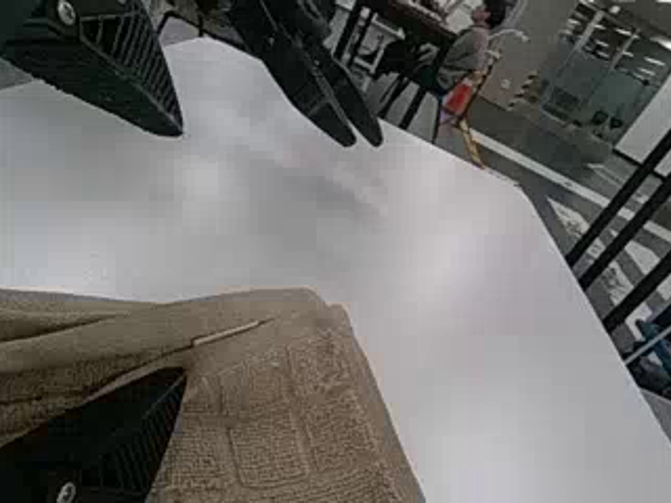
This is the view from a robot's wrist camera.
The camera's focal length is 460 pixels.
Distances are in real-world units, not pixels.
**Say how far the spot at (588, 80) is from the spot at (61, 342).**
741.4 centimeters

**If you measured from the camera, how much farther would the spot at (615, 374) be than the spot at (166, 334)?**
17.7 centimeters

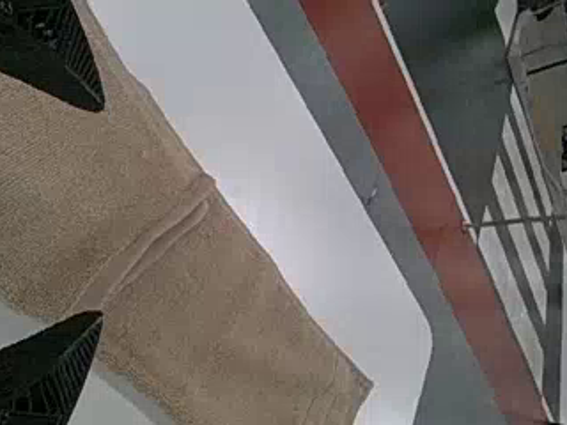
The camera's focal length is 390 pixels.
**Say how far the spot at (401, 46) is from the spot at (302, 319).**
281.7 centimeters

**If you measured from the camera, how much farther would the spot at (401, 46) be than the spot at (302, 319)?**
236.5 centimeters

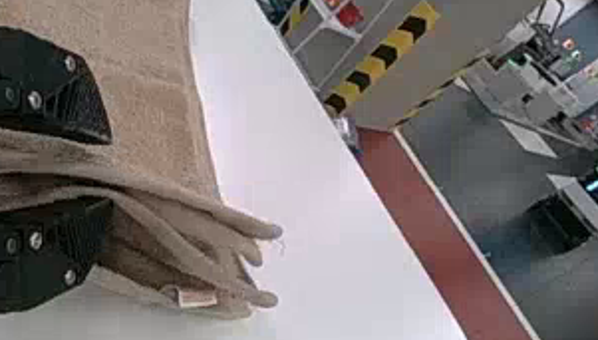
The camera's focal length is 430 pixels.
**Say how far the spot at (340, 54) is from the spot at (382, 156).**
72.1 centimeters

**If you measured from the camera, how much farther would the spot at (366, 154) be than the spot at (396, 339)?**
226.3 centimeters

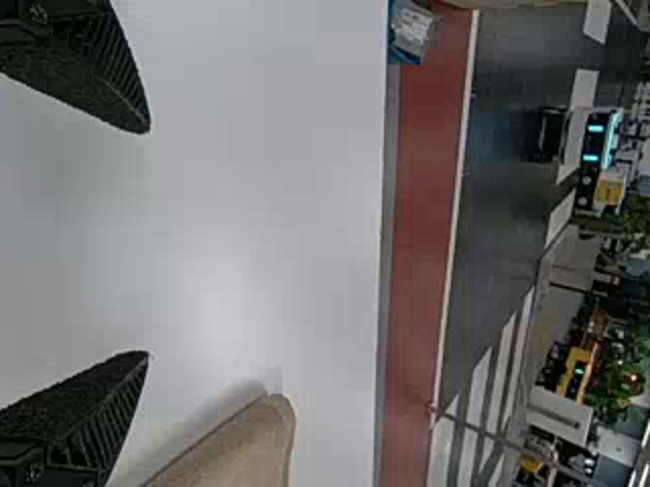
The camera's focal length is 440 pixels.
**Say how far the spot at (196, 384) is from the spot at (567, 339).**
1034.6 centimeters

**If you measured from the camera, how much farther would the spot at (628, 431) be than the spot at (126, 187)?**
920.5 centimeters

